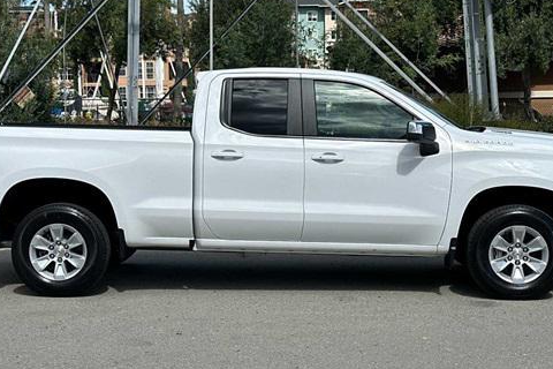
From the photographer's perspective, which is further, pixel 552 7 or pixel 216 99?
pixel 552 7

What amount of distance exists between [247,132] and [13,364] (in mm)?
2783

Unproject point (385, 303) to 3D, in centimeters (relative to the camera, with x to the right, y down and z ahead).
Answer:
(92, 101, 717)

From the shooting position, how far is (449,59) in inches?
1185

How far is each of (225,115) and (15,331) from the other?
2469mm

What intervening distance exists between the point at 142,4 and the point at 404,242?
2855cm

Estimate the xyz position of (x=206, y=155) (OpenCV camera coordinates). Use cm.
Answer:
(-59, -25, 710)

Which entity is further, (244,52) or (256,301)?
(244,52)

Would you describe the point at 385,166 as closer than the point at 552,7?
Yes

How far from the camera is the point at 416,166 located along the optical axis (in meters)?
7.08

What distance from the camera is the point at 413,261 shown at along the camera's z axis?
9053 mm

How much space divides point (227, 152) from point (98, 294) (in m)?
1.74

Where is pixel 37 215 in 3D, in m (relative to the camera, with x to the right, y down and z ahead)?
(-2.04, 0.26, 7.18)

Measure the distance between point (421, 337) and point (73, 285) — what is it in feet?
9.80

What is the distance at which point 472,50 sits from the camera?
558 inches

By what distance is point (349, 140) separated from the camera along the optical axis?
713 centimetres

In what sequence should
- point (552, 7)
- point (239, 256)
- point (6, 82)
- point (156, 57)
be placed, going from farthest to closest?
1. point (156, 57)
2. point (552, 7)
3. point (6, 82)
4. point (239, 256)

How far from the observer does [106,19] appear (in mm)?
30992

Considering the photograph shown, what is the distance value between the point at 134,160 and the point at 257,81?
1.29 meters

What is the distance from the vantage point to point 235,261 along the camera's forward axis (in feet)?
29.7

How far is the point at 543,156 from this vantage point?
705 cm

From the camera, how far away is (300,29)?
2609 centimetres

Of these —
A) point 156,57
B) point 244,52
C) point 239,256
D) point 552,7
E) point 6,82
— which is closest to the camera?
point 239,256
